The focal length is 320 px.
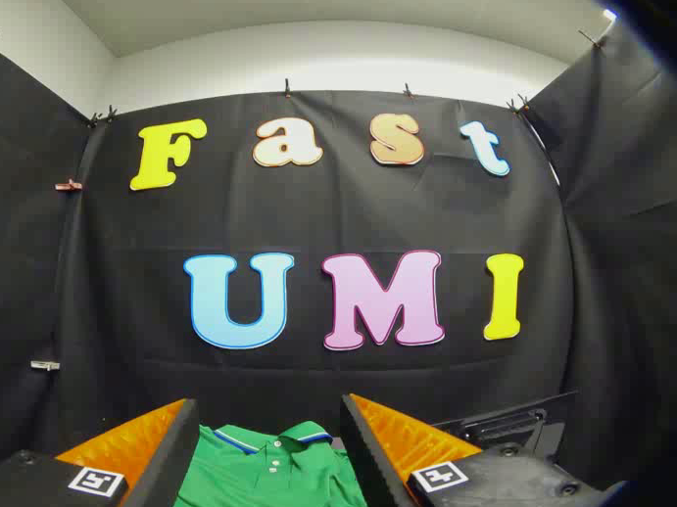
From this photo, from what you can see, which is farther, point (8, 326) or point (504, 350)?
point (504, 350)

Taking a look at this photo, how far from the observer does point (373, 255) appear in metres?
0.95

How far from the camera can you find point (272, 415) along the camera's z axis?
2.566ft

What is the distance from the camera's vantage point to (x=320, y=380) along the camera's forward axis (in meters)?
0.83

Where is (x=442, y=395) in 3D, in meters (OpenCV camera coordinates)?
(0.339, 0.479, 0.852)

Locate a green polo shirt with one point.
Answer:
(276,498)

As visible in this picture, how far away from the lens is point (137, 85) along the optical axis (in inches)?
44.89

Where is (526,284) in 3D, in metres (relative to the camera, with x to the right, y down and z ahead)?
(0.679, 0.112, 0.997)

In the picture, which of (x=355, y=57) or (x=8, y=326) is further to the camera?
(x=355, y=57)

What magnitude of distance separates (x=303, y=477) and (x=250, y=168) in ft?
3.16

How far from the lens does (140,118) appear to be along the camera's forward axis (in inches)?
38.74

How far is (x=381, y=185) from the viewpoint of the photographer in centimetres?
101.9

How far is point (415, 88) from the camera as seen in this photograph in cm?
123.3

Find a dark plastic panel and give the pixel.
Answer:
(507, 426)

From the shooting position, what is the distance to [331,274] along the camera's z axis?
3.013 feet

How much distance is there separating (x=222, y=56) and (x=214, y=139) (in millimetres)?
732

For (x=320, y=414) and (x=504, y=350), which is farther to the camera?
(x=504, y=350)

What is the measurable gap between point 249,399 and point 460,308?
698 millimetres

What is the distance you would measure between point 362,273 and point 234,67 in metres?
1.22
